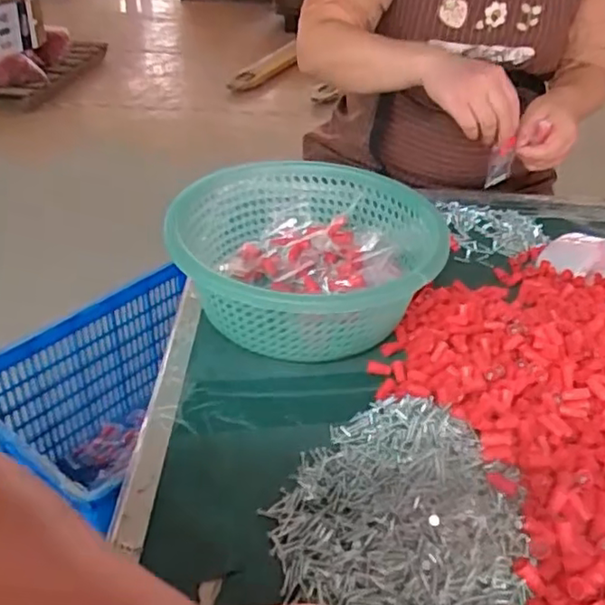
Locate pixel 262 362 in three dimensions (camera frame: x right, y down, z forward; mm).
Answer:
(-38, 56, 596)

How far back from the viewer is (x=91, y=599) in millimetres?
294

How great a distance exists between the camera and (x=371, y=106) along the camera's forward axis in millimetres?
1038

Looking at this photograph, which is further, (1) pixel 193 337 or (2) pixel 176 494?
(1) pixel 193 337

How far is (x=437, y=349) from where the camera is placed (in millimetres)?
584

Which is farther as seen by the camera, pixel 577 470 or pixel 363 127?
pixel 363 127

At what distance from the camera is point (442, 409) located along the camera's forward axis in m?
0.507

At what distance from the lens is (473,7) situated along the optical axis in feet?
2.892

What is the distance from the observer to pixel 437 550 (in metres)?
0.407

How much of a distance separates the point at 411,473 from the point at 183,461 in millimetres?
178

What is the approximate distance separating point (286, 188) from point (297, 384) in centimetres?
26.8

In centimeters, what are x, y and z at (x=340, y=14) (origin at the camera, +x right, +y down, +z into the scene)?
(5.5, -42.1, 87.1)

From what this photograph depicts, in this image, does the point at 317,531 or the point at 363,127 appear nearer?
the point at 317,531

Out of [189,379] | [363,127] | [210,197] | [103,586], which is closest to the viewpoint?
[103,586]

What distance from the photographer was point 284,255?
2.291ft

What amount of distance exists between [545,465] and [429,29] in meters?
0.711

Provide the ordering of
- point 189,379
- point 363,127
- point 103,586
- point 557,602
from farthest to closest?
point 363,127 → point 189,379 → point 557,602 → point 103,586

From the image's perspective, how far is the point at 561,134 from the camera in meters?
0.770

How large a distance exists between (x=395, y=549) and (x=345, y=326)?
19.1 cm

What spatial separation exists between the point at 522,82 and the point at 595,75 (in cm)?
11.1

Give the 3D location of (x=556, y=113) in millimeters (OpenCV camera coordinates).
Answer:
(329, -244, 780)

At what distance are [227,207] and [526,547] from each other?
0.461m

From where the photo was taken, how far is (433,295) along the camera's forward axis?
660mm
